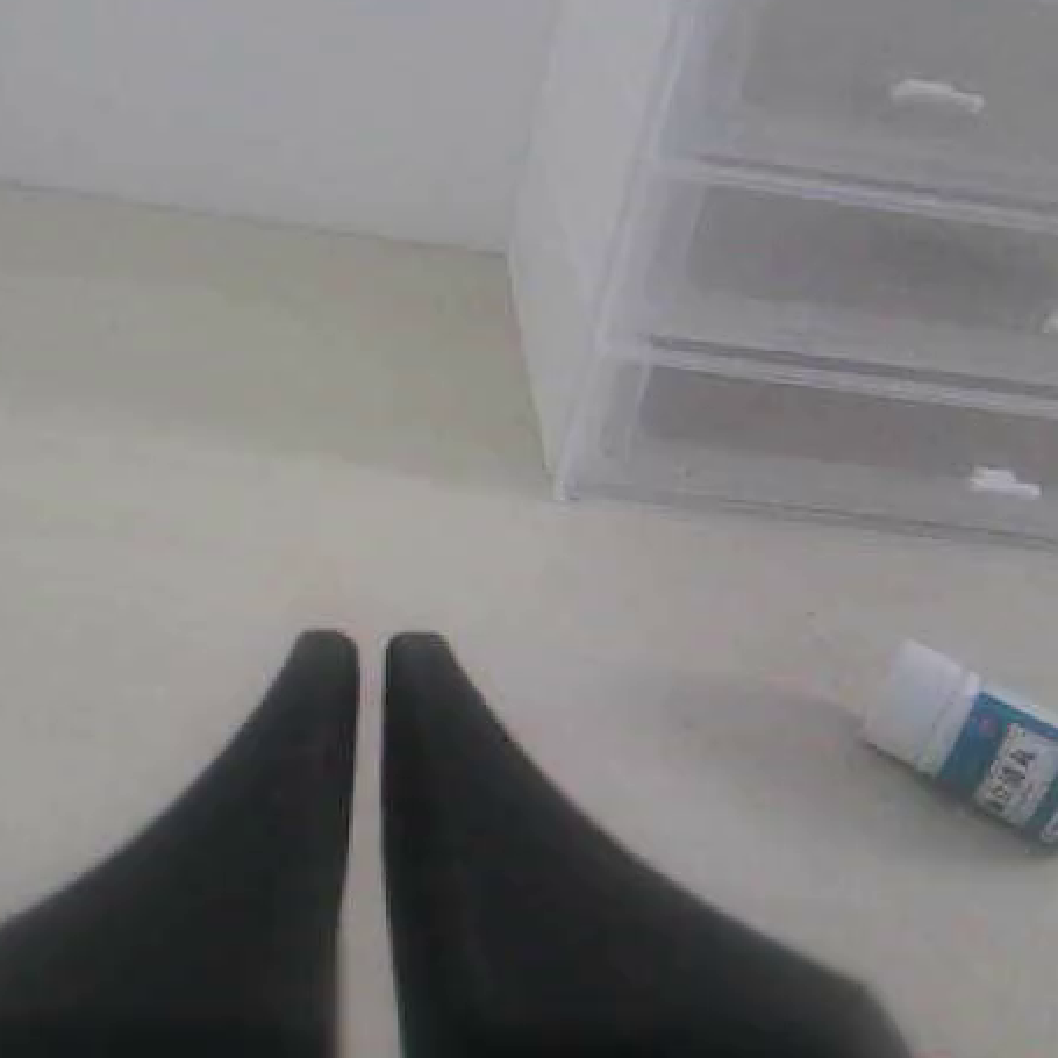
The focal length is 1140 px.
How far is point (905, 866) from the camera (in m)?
0.333
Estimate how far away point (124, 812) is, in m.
0.311
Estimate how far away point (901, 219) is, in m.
0.417
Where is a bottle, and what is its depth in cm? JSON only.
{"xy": [1026, 766], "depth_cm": 34.1}
